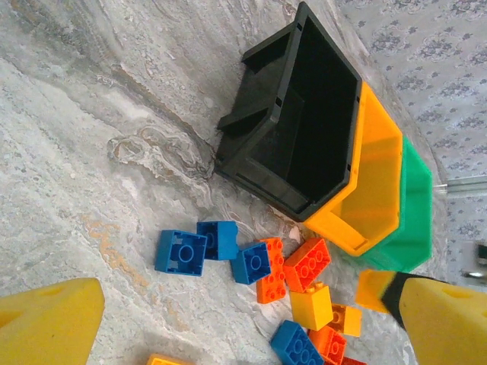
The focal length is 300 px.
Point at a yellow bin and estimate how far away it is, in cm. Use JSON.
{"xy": [361, 216], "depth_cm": 39.8}
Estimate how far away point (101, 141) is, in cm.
21.8
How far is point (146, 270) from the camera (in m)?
0.229
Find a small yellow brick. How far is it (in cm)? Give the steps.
Pixel: (312, 304)
Endpoints: (308, 288), (314, 329)
Apparent span = √((314 − 308)² + (329 − 288)²) = 41 px
True span ≈ 4.3 cm
Distance = focal length × true span ÷ apparent span = 300 × 4.3 ÷ 41 = 31.5 cm
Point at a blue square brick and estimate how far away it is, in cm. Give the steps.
Pixel: (181, 250)
Endpoints: (158, 249), (203, 256)
Apparent span = √((203 − 158)² + (256 − 249)²) = 46 px
True span ≈ 3.5 cm
Distance = focal length × true span ÷ apparent span = 300 × 3.5 ÷ 46 = 22.8 cm
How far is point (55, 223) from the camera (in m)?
0.192
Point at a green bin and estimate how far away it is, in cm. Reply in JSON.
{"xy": [406, 247], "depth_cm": 45.6}
